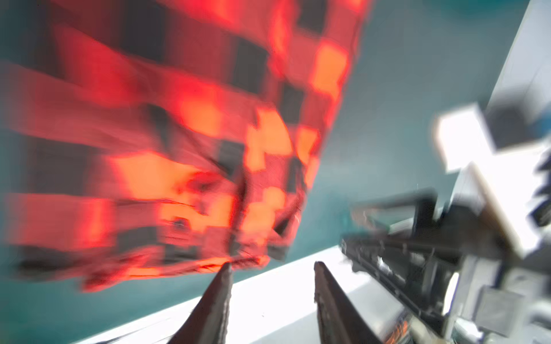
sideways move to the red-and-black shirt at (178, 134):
7.5 centimeters left
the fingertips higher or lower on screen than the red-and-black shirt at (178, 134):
lower
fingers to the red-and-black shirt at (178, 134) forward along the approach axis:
9.1 centimeters
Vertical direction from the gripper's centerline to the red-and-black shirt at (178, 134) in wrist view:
up
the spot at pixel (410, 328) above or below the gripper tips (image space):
below
